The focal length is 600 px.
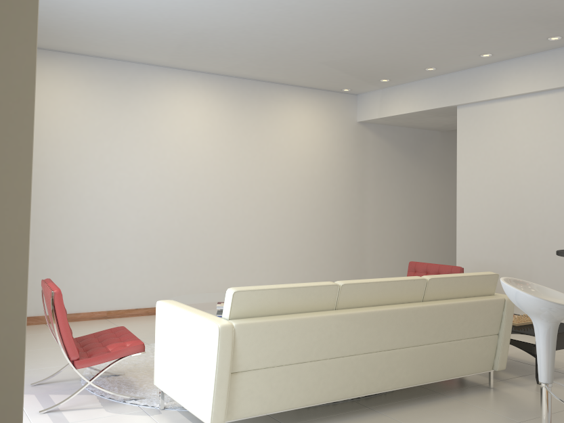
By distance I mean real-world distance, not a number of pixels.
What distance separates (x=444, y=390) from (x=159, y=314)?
7.55 feet

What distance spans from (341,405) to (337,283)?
1006 mm

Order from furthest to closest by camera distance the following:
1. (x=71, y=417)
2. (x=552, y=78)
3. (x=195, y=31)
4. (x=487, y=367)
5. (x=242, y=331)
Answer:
(x=552, y=78) → (x=195, y=31) → (x=487, y=367) → (x=71, y=417) → (x=242, y=331)

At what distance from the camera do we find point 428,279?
4.31 m

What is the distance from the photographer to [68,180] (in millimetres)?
7054

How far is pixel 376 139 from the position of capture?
961cm

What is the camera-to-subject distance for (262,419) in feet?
13.2

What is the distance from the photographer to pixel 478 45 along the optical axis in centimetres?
644

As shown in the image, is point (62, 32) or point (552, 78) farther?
point (552, 78)

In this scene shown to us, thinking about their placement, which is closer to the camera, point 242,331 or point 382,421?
point 242,331

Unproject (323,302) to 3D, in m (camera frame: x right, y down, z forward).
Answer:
(0.26, 0.57, 3.85)

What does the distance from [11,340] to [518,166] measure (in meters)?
6.66

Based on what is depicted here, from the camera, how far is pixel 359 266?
9.46m

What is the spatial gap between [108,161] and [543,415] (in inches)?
219

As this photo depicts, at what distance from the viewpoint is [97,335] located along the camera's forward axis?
4802 mm

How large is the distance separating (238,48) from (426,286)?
3.71 m

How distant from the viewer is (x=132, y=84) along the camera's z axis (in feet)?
24.4

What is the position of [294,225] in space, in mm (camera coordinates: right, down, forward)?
(177, 205, 8793)

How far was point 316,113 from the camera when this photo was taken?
8973mm

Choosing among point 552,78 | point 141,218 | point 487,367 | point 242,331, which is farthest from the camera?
point 141,218

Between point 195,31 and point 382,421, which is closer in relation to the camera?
point 382,421

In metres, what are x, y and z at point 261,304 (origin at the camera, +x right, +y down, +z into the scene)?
(-0.12, 0.55, 3.60)

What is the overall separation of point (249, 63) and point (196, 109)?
1023 mm
